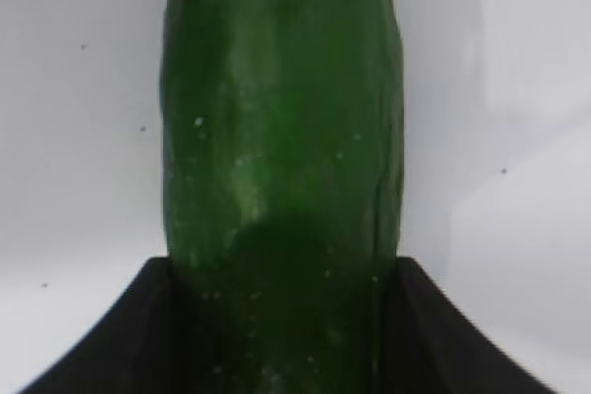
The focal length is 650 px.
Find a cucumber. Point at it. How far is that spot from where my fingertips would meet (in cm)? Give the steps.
Where the fingertips would meet: pixel (279, 301), depth ≈ 12.1 cm
Cucumber: pixel (282, 109), depth ≈ 9.6 cm
Forward = object depth - fingertip depth = 9.6 - 12.1 = -2.5 cm
Right of the fingertips ≈ 0.1 cm
Down from the fingertips ≈ -3.4 cm
Straight-line distance = √(forward² + right² + down²) = √((-2.5)² + 0.1² + (-3.4)²) = 4.2 cm
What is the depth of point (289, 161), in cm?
9.7
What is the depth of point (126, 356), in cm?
8.4
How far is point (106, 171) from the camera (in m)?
0.134
